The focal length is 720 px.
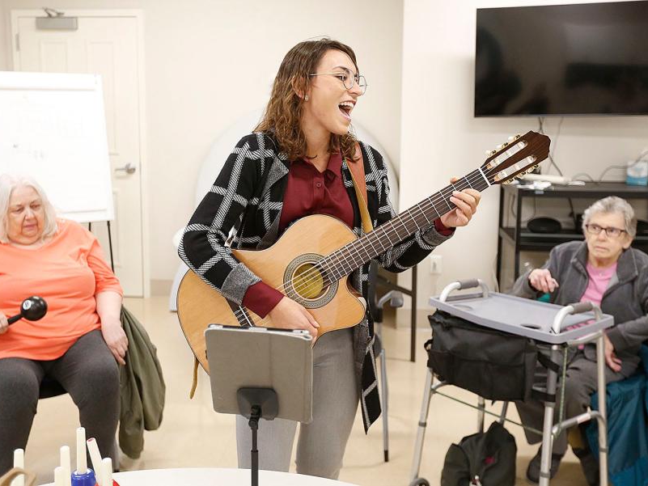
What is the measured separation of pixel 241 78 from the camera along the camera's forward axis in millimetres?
5061

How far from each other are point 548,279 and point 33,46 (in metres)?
4.08

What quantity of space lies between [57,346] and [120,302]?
264 mm

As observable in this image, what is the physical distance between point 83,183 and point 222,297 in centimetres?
277

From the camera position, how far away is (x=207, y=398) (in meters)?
3.38

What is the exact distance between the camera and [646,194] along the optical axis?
3667mm

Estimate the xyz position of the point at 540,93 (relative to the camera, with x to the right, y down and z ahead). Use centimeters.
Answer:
(119, -82, 397)

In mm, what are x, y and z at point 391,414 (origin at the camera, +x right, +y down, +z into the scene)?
(297, 758, 3186)

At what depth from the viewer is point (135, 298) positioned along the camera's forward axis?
5.27 meters

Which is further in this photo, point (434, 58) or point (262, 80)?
point (262, 80)

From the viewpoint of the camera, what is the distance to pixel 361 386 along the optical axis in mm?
1628

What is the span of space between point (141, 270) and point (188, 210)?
554 millimetres

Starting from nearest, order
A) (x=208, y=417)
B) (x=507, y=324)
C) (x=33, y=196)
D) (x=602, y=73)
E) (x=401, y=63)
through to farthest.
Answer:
(x=507, y=324)
(x=33, y=196)
(x=208, y=417)
(x=602, y=73)
(x=401, y=63)

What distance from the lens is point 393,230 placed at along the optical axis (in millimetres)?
1608

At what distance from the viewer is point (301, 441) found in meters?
1.63

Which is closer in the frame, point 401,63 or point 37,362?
point 37,362

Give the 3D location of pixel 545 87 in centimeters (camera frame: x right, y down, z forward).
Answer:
(122, -85, 396)

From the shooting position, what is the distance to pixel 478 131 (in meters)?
4.22

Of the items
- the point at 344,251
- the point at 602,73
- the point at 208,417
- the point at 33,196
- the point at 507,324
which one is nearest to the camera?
the point at 344,251

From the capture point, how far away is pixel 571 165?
4170 mm

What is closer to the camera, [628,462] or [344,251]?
[344,251]

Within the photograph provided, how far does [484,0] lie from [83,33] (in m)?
2.77

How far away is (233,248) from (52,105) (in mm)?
2885
